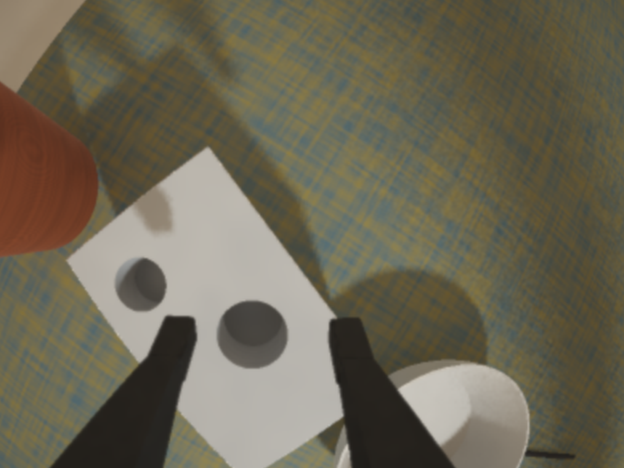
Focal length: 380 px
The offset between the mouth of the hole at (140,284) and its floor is 2.1 centimeters.
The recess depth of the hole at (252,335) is 2.7 centimeters.
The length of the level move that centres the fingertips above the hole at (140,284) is 3.8 centimeters.
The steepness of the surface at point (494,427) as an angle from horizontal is 70 deg.
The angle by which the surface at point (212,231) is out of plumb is 90 deg.
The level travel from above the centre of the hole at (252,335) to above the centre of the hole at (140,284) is 3.8 centimeters.
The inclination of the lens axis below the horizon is 82 deg.
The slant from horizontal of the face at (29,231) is 87 deg.
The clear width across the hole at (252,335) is 2.2 centimeters.
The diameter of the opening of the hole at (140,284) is 1.7 centimeters.
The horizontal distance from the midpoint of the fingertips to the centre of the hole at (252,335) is 0.9 centimeters.
